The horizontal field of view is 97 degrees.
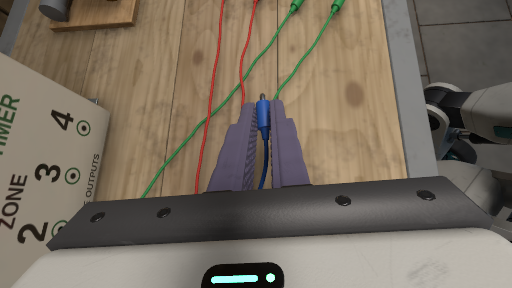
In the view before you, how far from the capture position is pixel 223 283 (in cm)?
5.2

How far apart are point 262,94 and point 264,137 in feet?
0.138

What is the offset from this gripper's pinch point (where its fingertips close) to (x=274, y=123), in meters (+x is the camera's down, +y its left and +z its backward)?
(0.014, -0.006, 0.051)

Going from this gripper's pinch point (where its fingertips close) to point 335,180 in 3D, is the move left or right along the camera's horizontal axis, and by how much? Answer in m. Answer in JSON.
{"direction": "right", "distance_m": 0.089}

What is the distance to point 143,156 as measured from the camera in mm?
313

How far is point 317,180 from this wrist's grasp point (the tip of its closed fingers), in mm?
123

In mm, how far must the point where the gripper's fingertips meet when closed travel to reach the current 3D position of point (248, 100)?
117

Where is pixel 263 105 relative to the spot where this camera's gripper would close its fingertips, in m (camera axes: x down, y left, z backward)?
(-0.007, 0.000, 0.002)

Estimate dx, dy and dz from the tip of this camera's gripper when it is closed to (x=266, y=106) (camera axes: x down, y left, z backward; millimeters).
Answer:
(-6, -3, 2)

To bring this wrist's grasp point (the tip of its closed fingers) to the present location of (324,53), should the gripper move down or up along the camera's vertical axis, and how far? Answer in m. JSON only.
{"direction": "up", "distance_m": 0.101}

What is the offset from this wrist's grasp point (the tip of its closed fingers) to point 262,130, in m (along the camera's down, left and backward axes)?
(0.015, 0.001, 0.004)

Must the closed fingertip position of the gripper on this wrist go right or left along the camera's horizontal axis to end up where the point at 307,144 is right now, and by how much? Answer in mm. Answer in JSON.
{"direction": "right", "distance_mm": 59}

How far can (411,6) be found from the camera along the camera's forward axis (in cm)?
125.8

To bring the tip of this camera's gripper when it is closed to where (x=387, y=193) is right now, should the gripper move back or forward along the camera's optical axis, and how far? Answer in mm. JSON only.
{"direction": "back", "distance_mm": 136}

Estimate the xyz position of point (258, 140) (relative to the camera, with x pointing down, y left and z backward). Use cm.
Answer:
(-0.5, -0.3, -30.0)

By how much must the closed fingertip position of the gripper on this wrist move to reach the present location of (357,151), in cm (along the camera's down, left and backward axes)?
(3.7, -11.9, -7.6)

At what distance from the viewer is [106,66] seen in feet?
1.185

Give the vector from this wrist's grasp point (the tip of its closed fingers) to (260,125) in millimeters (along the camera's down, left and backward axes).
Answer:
(11, 3, 6)
